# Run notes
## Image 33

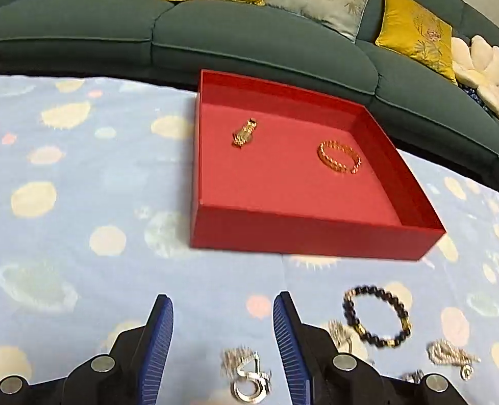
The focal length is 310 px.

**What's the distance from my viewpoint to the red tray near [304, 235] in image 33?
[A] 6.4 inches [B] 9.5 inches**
B

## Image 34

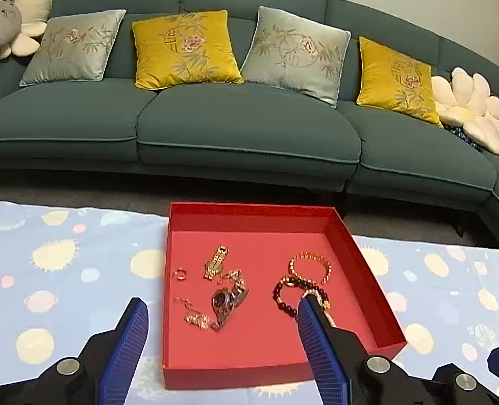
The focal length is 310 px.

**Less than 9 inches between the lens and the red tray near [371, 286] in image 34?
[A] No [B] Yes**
A

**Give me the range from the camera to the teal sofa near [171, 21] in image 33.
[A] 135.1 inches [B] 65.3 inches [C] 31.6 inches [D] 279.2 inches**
C

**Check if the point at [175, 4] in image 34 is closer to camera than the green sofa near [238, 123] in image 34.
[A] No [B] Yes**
A

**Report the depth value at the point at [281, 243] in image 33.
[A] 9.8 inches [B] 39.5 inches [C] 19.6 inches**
A

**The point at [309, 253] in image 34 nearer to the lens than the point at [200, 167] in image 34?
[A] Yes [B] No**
A

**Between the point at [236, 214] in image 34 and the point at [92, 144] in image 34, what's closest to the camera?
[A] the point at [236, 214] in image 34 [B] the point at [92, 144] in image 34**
A

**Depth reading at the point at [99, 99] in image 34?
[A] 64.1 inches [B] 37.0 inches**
B

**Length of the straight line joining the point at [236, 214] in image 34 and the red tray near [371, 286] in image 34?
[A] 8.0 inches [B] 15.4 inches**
A

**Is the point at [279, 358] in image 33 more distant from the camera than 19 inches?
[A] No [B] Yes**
A

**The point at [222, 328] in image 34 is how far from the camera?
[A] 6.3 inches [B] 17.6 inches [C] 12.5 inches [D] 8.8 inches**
C

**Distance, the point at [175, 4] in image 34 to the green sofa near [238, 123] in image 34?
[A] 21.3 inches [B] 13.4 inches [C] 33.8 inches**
C

